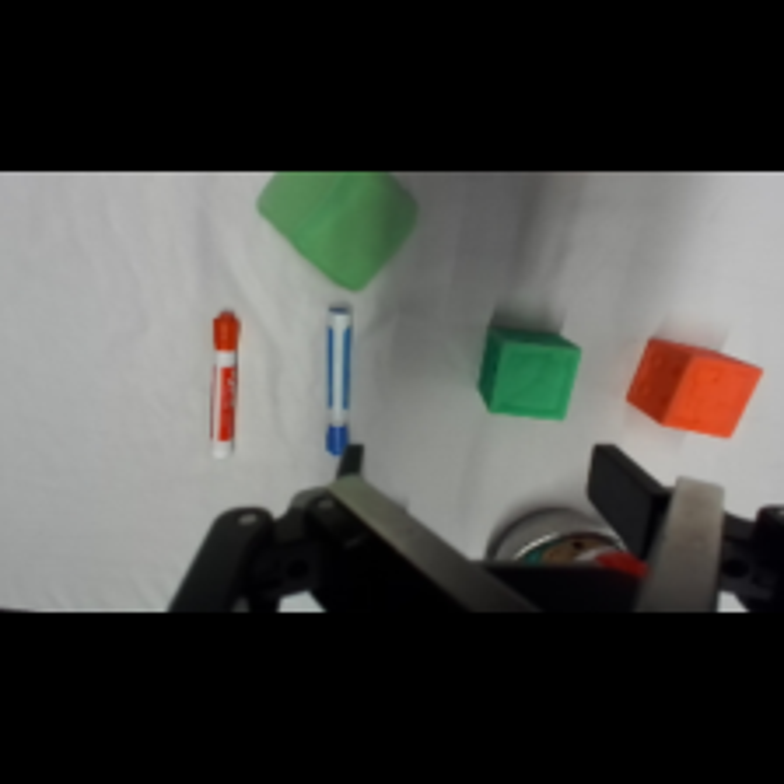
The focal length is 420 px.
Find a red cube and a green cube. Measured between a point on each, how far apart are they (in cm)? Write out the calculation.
Red cube: pixel (694, 386), depth ≈ 29.6 cm
Green cube: pixel (530, 369), depth ≈ 29.7 cm
Difference in the image plane ≈ 11.6 cm
Depth difference = 29.7 - 29.6 = 0.1 cm
Straight-line distance = sqrt(difference in the image plane^2 + depth difference^2) = sqrt(11.6^2 + 0.1^2) = 11.6 cm
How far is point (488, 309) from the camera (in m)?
0.33
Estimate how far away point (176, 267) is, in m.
0.32
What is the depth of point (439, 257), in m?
0.32
